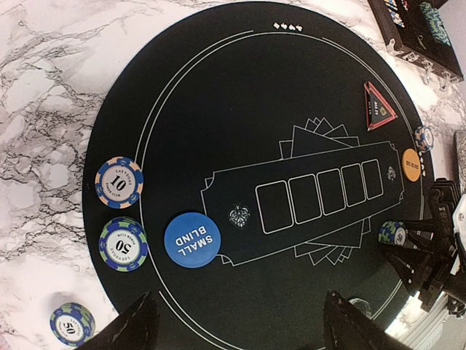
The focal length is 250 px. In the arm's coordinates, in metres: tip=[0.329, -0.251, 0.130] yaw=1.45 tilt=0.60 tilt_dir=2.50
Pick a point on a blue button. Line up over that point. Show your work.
Blue button: pixel (193, 240)
Where the gripper would land: (197, 253)
Gap right in the picture ≈ -0.003 m
Gap up in the picture ≈ 0.012 m
Picture right, in the arm's axes = (cos(yaw), sin(yaw)) = (cos(1.45), sin(1.45)) = (0.121, 0.993)
Picture up, in the arm's axes = (-sin(yaw), cos(yaw)) = (-0.993, 0.121)
Move = gap right × picture right + gap up × picture up = -0.003 × (0.121, 0.993) + 0.012 × (-0.993, 0.121) = (-0.012, -0.002) m
New position = tip + move = (0.329, -0.251) + (-0.012, -0.002) = (0.317, -0.253) m
Length of the move = √((-0.012)² + (-0.002)²) = 0.012 m
Lined up before moving (within 0.02 m)? 0.012 < 0.02, so yes
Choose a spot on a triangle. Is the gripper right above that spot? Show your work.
Triangle: pixel (381, 113)
Where the gripper would land: (197, 253)
Gap right in the picture ≈ 0.240 m
Gap up in the picture ≈ 0.153 m
Picture right, in the arm's axes = (cos(yaw), sin(yaw)) = (cos(1.45), sin(1.45)) = (0.121, 0.993)
Picture up, in the arm's axes = (-sin(yaw), cos(yaw)) = (-0.993, 0.121)
Move = gap right × picture right + gap up × picture up = 0.240 × (0.121, 0.993) + 0.153 × (-0.993, 0.121) = (-0.123, 0.257) m
New position = tip + move = (0.329, -0.251) + (-0.123, 0.257) = (0.206, 0.006) m
Length of the move = √((-0.123)² + 0.257²) = 0.285 m
Lined up (within 0.02 m)? 0.285 ≥ 0.02, so no
